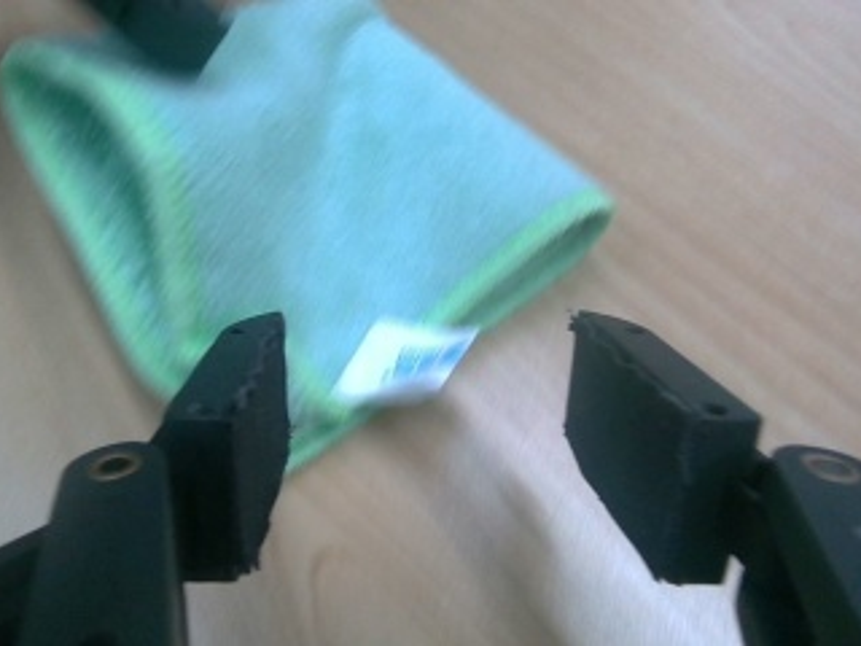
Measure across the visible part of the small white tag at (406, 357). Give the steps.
Physical span ≈ 1.9 cm
Opposite edges: (401, 402), (410, 325)
Span in pixels = √((410 - 401)² + (402 - 325)²) = 78 px
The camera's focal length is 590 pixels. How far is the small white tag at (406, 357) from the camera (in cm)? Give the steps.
Depth = focal length · physical span / span in pixels = 590 · 1.9 / 78 = 14.4 cm
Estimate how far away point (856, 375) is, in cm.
14.3
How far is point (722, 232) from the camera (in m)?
0.167
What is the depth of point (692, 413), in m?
0.070
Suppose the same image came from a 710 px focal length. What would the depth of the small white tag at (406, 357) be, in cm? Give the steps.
Depth = focal length · physical span / span in pixels = 710 · 1.9 / 78 = 17.3 cm
